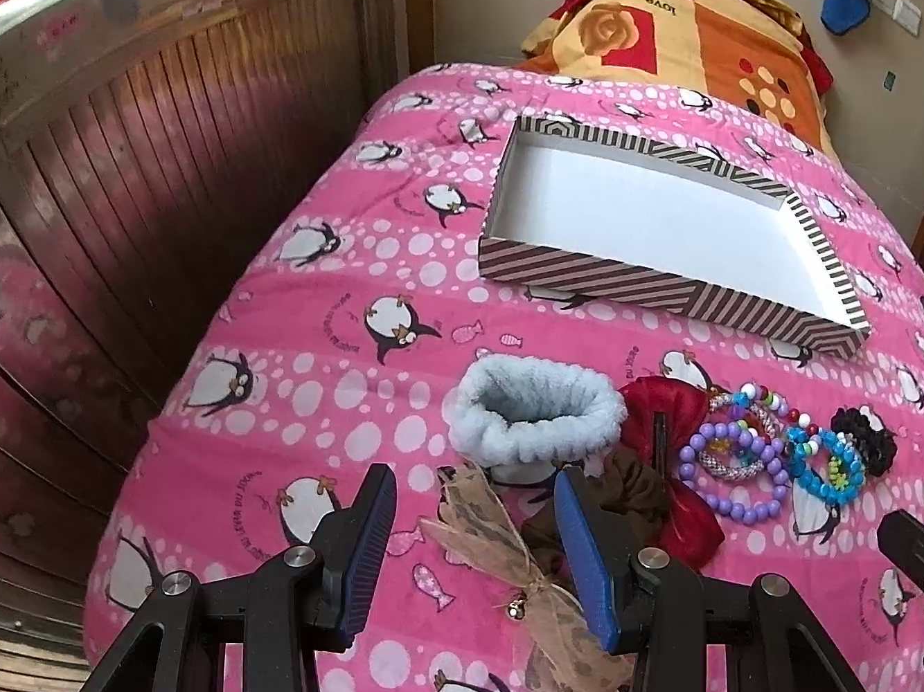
End to end, the fluffy white scrunchie spans about 0.08m.
Straight-line distance, the striped box at pixel (503, 259) to the red bow at pixel (692, 534): 0.20m.
The fluffy white scrunchie is roughly 0.05m across.
